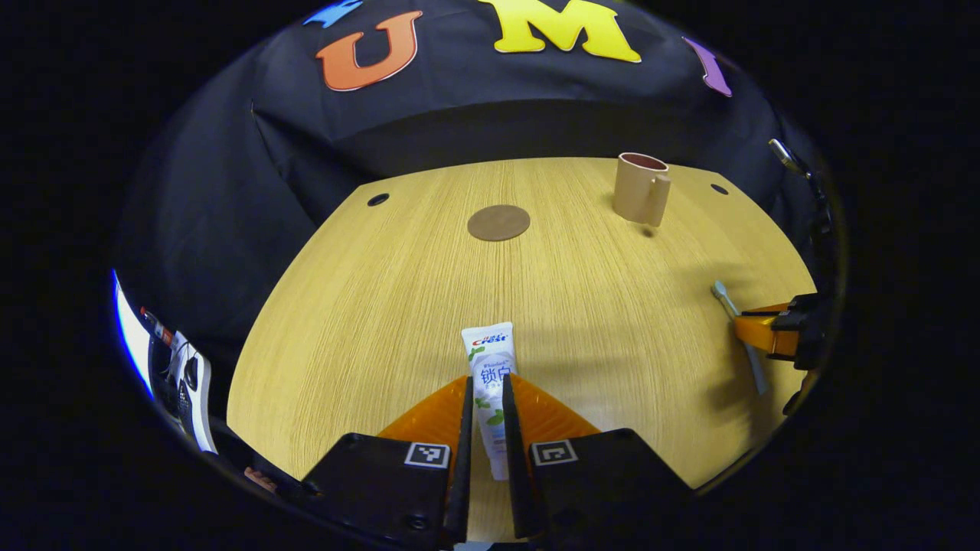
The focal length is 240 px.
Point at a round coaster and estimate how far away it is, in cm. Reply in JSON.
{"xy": [498, 223], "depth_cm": 35.3}
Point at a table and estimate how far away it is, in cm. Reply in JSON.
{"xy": [367, 306], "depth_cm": 28.2}
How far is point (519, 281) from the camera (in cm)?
27.5
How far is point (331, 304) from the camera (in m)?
0.291
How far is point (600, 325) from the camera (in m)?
0.222
